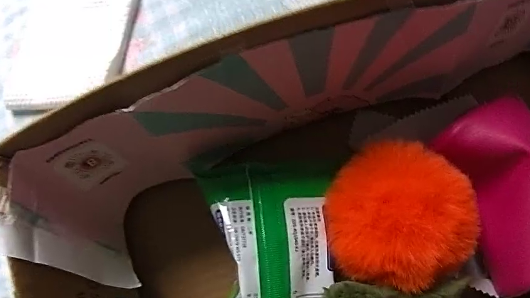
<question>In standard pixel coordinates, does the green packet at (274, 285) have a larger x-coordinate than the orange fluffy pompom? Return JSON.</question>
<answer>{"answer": "no"}</answer>
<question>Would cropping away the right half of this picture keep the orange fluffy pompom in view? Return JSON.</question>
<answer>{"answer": "no"}</answer>
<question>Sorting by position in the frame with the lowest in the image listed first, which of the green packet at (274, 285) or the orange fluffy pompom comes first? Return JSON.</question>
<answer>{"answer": "the green packet"}</answer>
